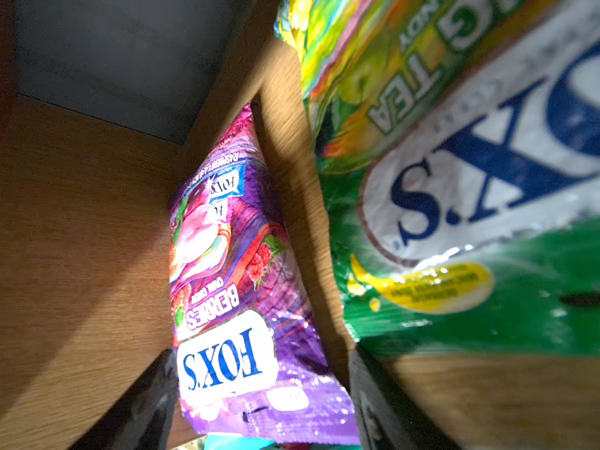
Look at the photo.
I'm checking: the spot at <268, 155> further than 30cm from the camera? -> No.
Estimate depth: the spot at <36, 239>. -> 14.6cm.
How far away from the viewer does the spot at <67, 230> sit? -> 16.1cm.
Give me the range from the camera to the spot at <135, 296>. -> 17.5cm.
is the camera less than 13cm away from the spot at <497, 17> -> Yes.
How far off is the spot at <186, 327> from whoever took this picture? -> 15.7cm.
